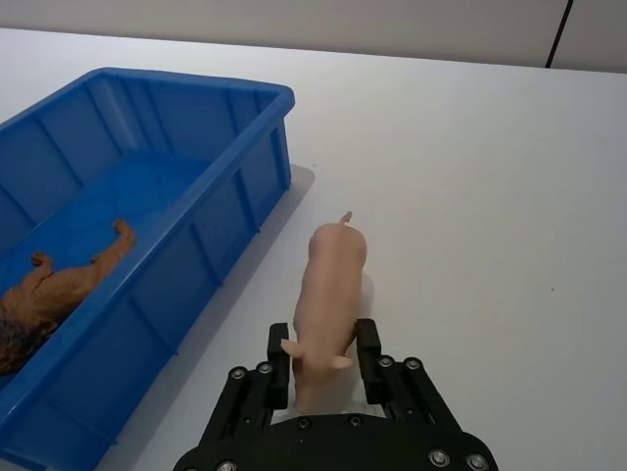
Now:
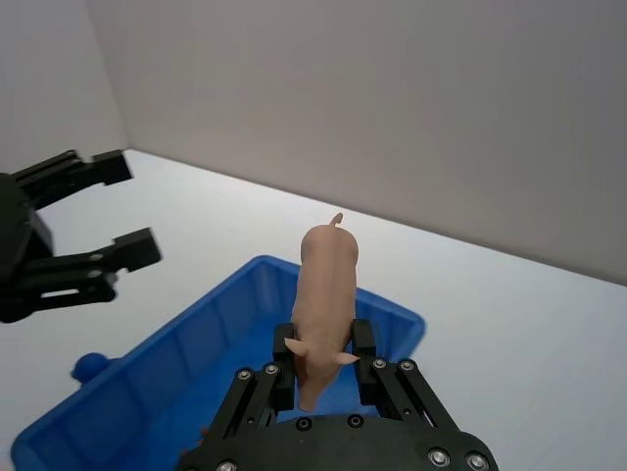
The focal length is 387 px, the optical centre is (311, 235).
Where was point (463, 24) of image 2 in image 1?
out of view
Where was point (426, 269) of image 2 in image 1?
[317, 83]
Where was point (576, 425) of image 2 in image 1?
[469, 186]
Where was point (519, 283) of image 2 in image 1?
[416, 80]
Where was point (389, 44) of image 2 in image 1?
out of view
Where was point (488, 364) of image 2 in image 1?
[381, 153]
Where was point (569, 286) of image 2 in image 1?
[467, 75]
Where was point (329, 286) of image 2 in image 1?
moved
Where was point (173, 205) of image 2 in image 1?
[14, 69]
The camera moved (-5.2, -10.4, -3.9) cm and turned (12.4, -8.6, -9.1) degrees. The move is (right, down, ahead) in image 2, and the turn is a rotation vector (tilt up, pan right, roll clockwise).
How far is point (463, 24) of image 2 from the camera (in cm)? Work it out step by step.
Match in image 1: out of view, so can't triangulate
Estimated depth ≈ 39.9 cm
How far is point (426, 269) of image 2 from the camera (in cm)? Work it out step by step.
Match in image 1: (317, 83)
Lens distortion: small
Corrected for the turn = (317, 83) rotated by (-12.4, 8.6, 9.1) degrees = (390, 179)
Disparity in y = 179 - 269 = -90 px
Pixels from centre = 179 - 235 = -56 px
Depth = (focal length · move down - pixels from centre · move ahead) / disparity = (387 · (-10.4) - (-56) · (-3.9)) / (-90) = (-4024.8 - 218.4) / (-90) = -4243.2 / (-90) = 47.1 cm
